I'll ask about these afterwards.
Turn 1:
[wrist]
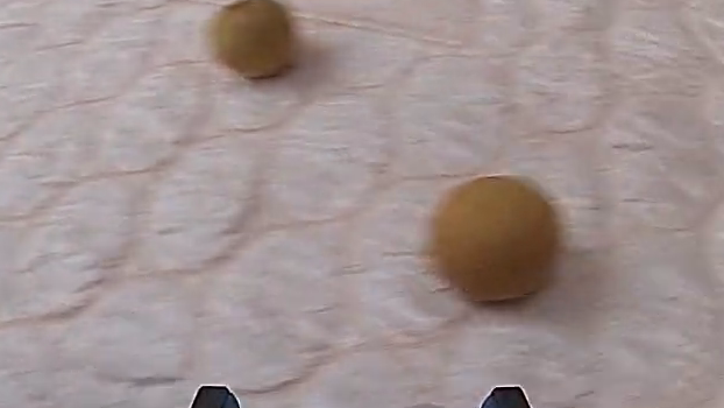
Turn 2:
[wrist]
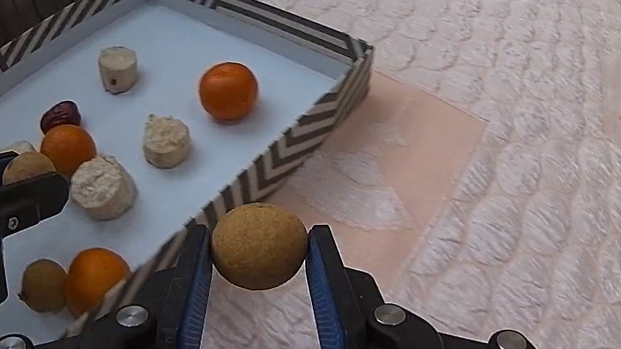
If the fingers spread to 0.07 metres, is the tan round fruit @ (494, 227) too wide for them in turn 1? No.
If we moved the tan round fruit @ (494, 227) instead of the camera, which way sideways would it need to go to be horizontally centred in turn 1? Left.
